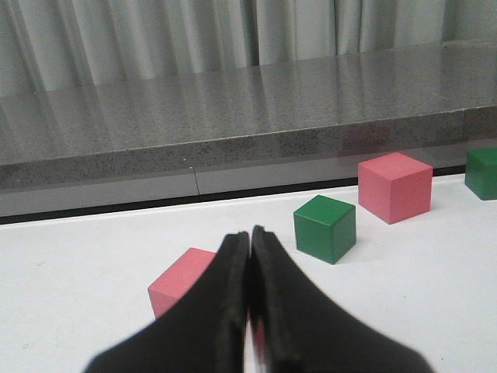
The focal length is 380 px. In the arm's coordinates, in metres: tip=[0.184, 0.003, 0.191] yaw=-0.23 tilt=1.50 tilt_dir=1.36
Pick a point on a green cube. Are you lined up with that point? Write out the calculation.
Green cube: pixel (325, 227)
Going straight down, the gripper lands: below the picture
Offset right in the picture ≈ 0.060 m
Offset up in the picture ≈ 0.235 m
Picture right, in the arm's axes = (cos(yaw), sin(yaw)) = (cos(-0.23), sin(-0.23)) = (0.974, -0.228)
Picture up, in the arm's axes = (-sin(yaw), cos(yaw)) = (0.228, 0.974)
Move = offset right * picture right + offset up * picture up = 0.060 * (0.974, -0.228) + 0.235 * (0.228, 0.974) = (0.112, 0.215) m
Target = tip + move = (0.184, 0.003) + (0.112, 0.215) = (0.296, 0.218) m
Distance to move = sqrt(0.112^2 + 0.215^2) = 0.242 m
Lined up (within 0.02 m)? 0.242 >= 0.02, so no
